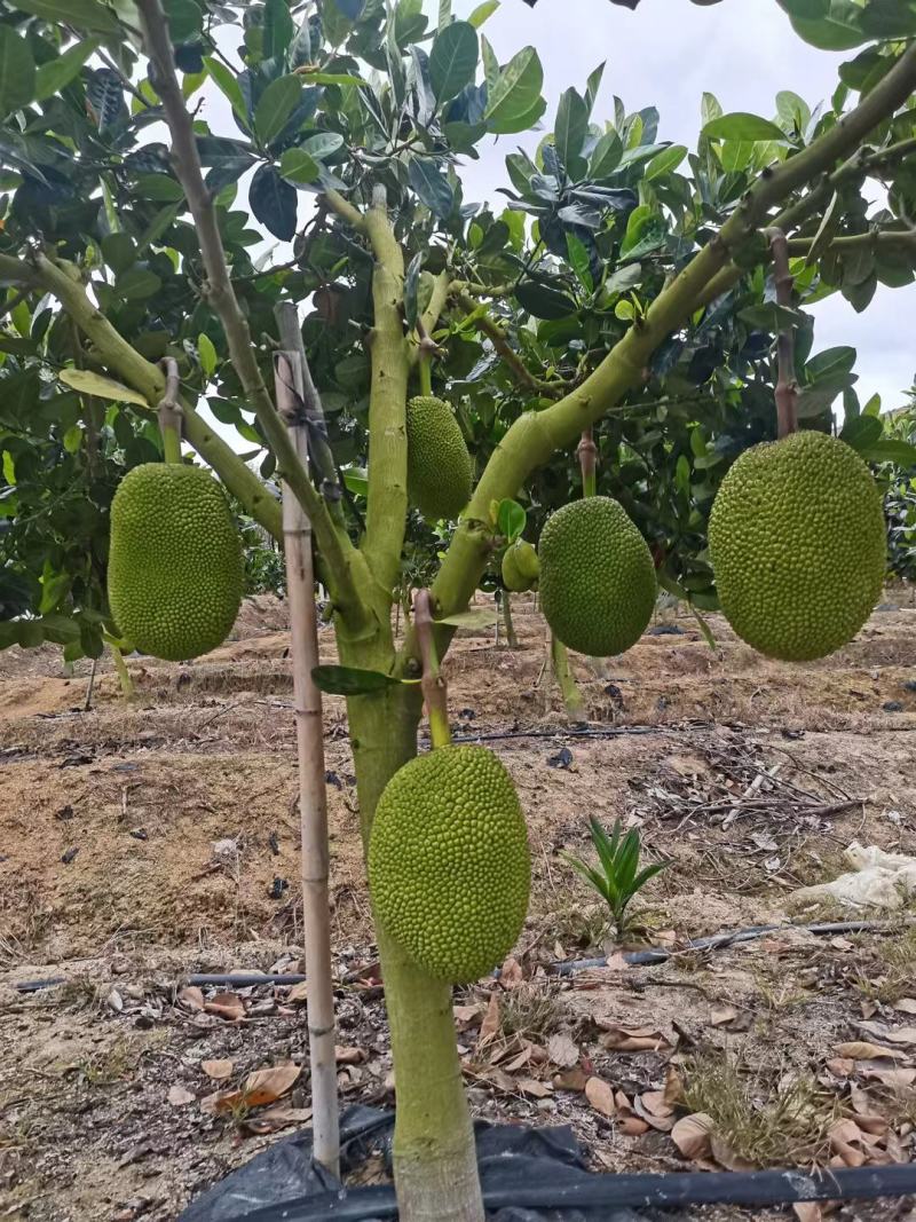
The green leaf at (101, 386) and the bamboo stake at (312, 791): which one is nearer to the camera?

The green leaf.

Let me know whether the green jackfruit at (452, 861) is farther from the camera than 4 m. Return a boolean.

False

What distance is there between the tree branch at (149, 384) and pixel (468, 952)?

1.01 m.

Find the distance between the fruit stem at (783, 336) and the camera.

1.70 m.

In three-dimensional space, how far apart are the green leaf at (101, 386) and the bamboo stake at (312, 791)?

0.80 m.

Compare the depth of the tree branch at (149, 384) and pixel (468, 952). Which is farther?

The tree branch at (149, 384).

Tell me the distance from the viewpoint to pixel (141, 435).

2.40 m.

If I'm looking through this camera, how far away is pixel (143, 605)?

1.87 m.

